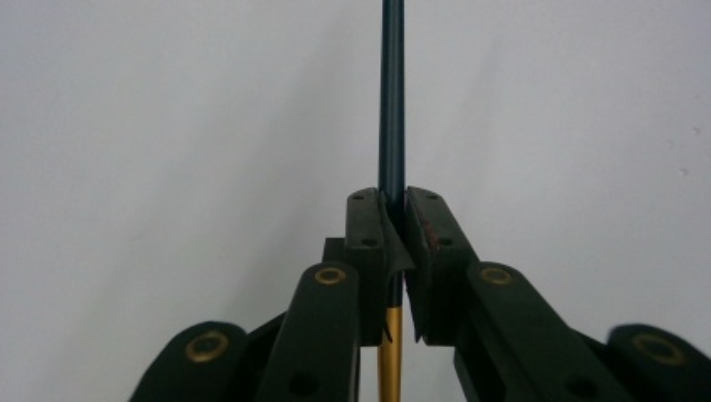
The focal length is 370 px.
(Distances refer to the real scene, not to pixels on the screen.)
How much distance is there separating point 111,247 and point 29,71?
4.27 inches

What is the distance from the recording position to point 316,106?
191 millimetres

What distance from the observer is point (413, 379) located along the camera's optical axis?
0.17 m

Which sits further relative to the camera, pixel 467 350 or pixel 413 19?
pixel 413 19

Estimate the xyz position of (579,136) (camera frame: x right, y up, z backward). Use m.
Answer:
(0.115, 0.034, -0.186)

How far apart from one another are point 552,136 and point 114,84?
0.23 meters

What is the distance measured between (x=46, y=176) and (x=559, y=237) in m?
0.27

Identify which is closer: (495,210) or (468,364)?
(468,364)

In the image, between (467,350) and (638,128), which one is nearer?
(467,350)

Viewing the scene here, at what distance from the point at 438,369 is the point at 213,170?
0.15 meters

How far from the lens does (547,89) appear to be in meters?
0.19

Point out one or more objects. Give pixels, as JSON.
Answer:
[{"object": "pen", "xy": [391, 92]}]

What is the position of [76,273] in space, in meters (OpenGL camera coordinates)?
(-0.141, -0.037, -0.183)

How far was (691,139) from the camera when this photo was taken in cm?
18.5

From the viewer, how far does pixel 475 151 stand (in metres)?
0.19

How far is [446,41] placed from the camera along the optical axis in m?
0.19

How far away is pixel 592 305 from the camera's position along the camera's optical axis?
176 millimetres

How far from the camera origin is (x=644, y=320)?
0.17 metres
